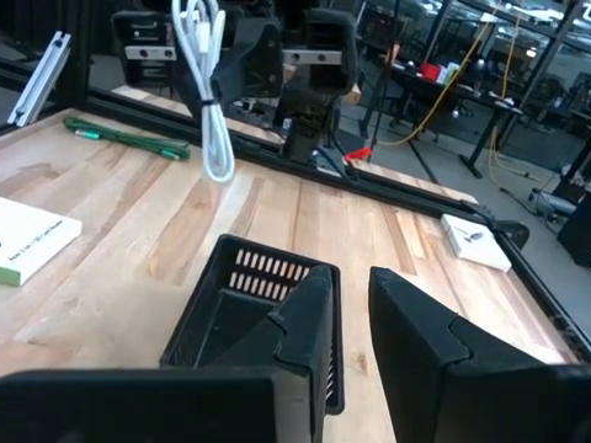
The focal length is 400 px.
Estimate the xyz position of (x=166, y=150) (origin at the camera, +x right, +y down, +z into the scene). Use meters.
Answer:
(-0.181, -0.100, 0.577)

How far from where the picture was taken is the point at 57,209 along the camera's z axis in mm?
411

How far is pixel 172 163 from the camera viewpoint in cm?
57.4

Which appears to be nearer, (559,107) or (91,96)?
(91,96)

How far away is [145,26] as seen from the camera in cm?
31.3

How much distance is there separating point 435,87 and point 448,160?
0.744 metres

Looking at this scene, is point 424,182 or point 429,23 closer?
point 424,182

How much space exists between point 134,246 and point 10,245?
0.322 ft

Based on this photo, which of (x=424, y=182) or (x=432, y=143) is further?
(x=432, y=143)

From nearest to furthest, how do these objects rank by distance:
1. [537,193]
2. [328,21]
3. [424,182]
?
1. [328,21]
2. [424,182]
3. [537,193]

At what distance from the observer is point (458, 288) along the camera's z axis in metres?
0.502

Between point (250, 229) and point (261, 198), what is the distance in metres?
0.088

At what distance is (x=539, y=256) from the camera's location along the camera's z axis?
9.088 feet

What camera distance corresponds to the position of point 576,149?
386.6 centimetres

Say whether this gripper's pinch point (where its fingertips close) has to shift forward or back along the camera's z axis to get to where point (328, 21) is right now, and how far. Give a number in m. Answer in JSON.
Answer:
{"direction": "forward", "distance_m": 0.179}

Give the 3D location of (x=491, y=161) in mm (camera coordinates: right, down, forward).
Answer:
(2148, -652, 4235)

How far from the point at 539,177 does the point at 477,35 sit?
5.341 ft

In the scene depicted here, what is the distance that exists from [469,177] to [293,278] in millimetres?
3750

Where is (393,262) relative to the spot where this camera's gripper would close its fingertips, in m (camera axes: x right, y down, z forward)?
(0.110, 0.036, 0.405)

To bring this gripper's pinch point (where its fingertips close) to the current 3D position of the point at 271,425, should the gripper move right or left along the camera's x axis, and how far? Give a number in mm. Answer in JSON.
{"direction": "left", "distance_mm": 19}

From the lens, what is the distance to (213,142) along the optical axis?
26.6cm

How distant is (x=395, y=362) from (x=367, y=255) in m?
0.436

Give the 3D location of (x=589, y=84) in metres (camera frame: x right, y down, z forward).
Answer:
(2.935, -1.371, 3.778)

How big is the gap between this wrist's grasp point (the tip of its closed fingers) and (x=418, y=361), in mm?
41

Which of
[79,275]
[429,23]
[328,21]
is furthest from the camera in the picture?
[429,23]

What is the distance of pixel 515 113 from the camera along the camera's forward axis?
3.849m

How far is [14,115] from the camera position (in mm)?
535
